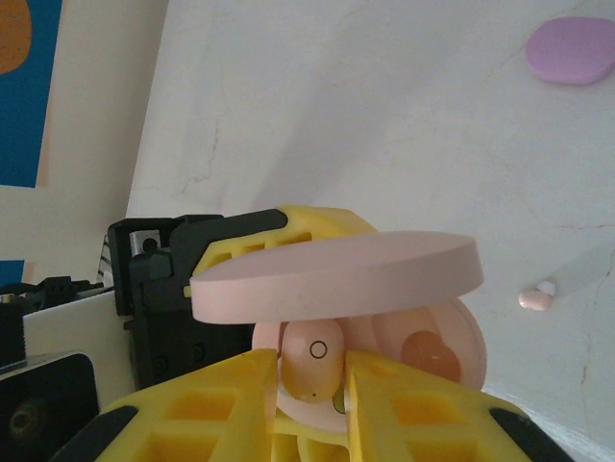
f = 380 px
For the surface at column 170, row 272 versus the pale pink earbud at column 312, row 361, the deeper object is the surface at column 170, row 272.
The distance from the camera to the surface at column 332, row 250 is 0.074 m.
Looking at the surface at column 601, row 134 and the surface at column 97, row 318, the camera sits closer to the surface at column 97, row 318.
The camera sees the purple case at column 571, row 50 at a depth of 0.267 m.
In camera coordinates, the surface at column 566, row 360 has a depth of 0.284 m.
